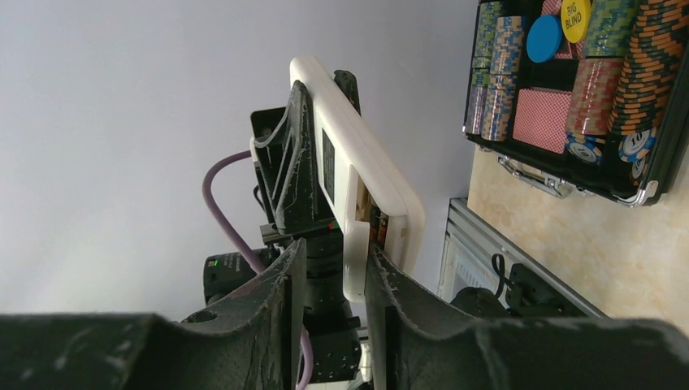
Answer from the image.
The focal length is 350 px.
Question: Does the hand's line of travel pass the black label near (328,149) at a distance of 1 centimeter or less? Answer yes or no.
Answer: No.

Question: Work out how far the black label near (328,149) is from the camera's viewpoint. Measure in centimetres.
Answer: 15.6

